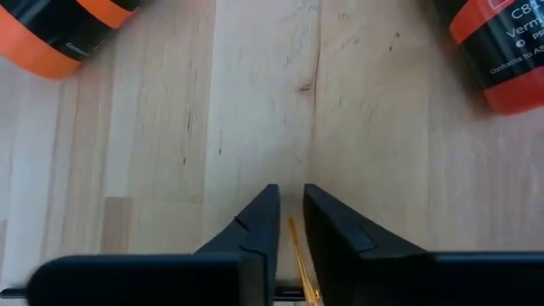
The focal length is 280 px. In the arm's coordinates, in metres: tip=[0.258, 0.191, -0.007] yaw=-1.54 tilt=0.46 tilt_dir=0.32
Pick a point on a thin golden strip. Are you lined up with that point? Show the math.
Thin golden strip: at (297, 234)
Where the gripper would land: (297, 198)
Error right in the picture ≈ 0.000 m
Error up in the picture ≈ -0.014 m
Picture right, in the arm's axes = (cos(yaw), sin(yaw)) = (cos(-1.54), sin(-1.54)) = (0.031, -1.000)
Picture up, in the arm's axes = (-sin(yaw), cos(yaw)) = (1.000, 0.031)
Move = error right × picture right + error up × picture up = 0.000 × (0.031, -1.000) + (-0.014) × (1.000, 0.031) = (-0.014, 0.000) m
Target = tip + move = (0.258, 0.191) + (-0.014, 0.000) = (0.244, 0.191) m
Length of the move = √((-0.014)² + 0.000²) = 0.014 m
Lined up (within 0.02 m)? 0.014 < 0.02, so yes
